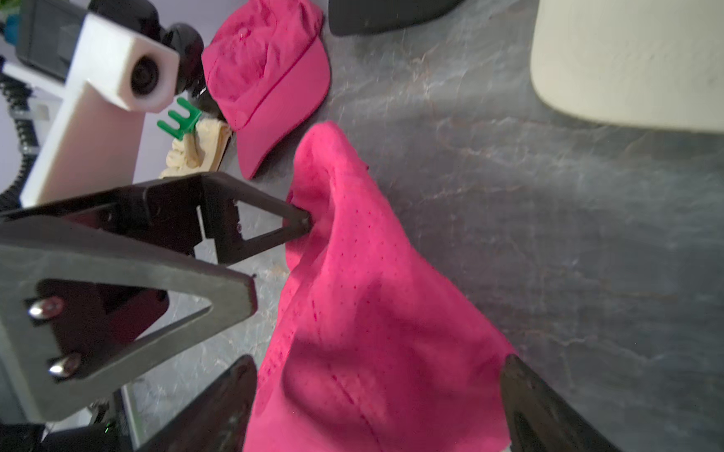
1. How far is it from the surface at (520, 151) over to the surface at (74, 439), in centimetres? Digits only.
55.0
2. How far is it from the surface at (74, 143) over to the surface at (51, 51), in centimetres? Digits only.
2.8
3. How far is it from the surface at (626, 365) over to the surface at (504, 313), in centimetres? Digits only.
4.8
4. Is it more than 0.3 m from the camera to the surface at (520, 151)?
Nope.
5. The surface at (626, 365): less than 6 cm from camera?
Nope.
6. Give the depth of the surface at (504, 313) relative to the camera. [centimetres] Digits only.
14.2
